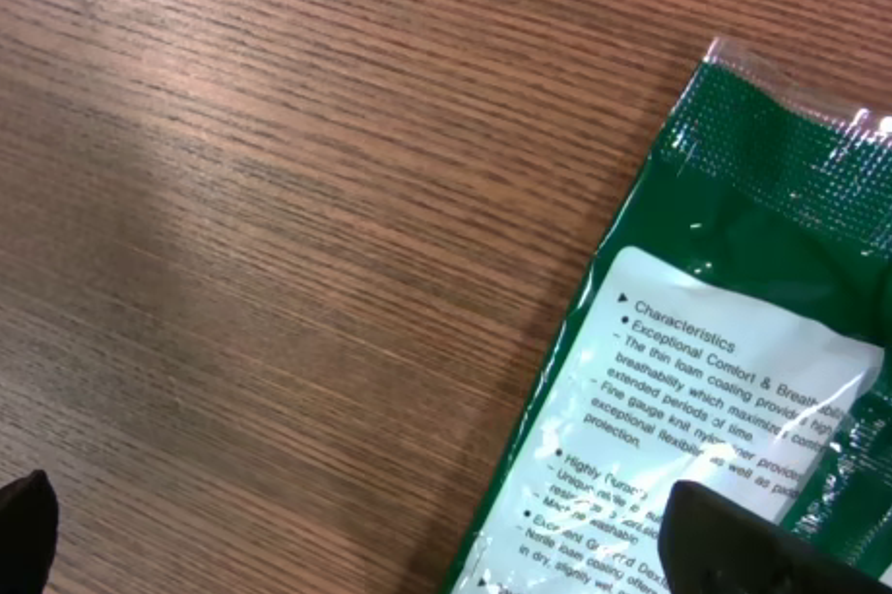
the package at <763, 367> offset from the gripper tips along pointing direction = 1.3 inches
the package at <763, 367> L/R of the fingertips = right
